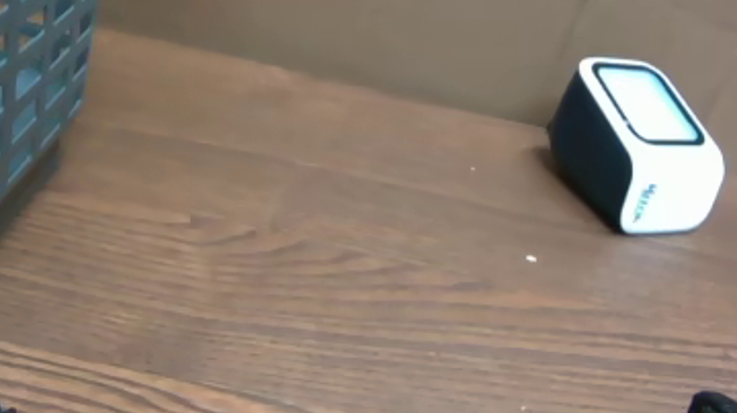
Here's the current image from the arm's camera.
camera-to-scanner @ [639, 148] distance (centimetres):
46
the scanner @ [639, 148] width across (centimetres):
14
